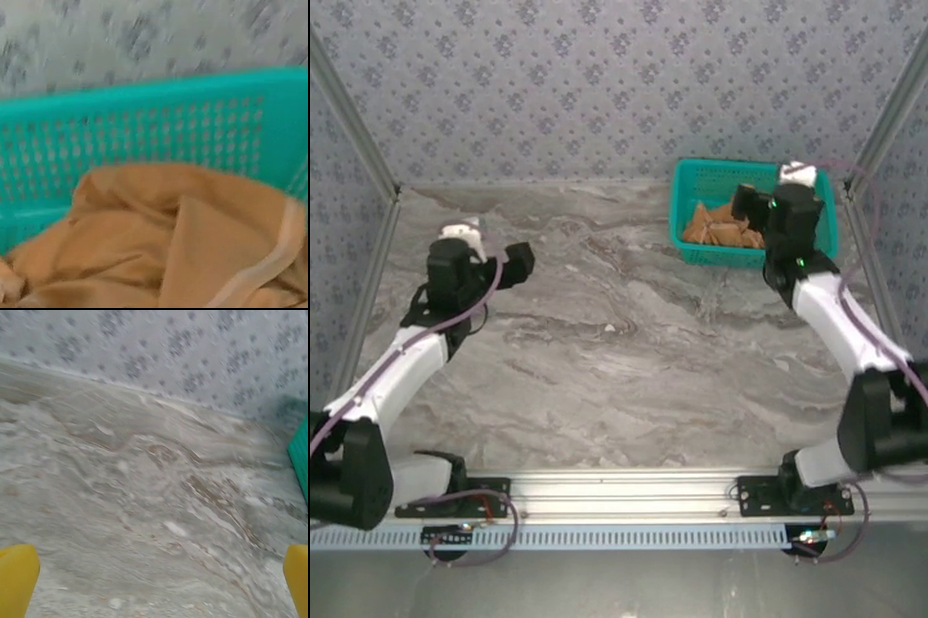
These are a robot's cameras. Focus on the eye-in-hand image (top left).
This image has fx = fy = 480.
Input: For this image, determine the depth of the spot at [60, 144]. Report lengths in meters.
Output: The depth is 0.379m.
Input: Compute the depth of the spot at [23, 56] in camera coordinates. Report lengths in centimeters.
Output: I'd say 40.2cm.
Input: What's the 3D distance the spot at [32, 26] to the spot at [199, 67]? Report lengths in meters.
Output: approx 0.169m
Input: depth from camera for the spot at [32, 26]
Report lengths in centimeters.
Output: I'd estimate 38.3cm.
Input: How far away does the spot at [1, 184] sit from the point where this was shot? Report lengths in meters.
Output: 0.394m or so.
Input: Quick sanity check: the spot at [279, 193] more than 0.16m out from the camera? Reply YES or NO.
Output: YES
